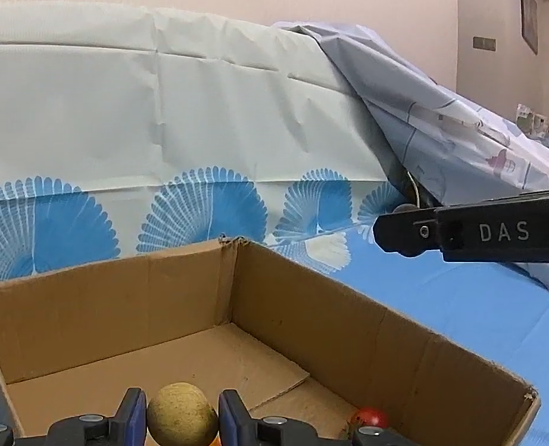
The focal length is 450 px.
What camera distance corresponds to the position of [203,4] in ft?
2.878

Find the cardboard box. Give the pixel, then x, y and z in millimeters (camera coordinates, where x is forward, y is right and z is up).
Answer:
[315,312], at (410, 40, -83)

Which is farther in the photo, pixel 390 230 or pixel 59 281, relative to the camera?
pixel 59 281

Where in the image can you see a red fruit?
[371, 418]

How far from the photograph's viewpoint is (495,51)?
106.78 inches

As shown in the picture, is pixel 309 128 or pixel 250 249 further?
pixel 309 128

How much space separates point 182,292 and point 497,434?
0.326 metres

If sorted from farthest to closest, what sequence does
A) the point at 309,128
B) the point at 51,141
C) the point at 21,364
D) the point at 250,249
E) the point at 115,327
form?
the point at 309,128, the point at 51,141, the point at 250,249, the point at 115,327, the point at 21,364

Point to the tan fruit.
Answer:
[181, 415]

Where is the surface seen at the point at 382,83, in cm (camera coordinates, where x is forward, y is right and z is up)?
(100.3, 26.5, 33.5)

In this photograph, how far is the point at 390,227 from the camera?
21.5cm

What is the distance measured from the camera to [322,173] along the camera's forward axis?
0.952 meters

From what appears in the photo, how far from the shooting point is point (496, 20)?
8.652 feet

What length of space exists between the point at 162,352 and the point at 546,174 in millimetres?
866

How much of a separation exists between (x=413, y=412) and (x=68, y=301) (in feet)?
1.036

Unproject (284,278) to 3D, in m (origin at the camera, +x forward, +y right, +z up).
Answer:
(0.438, 0.011, -0.054)

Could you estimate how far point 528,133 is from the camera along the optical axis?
2934 mm

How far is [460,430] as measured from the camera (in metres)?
0.300

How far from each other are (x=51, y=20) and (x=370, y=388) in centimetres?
61.9

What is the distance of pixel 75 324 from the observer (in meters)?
0.368
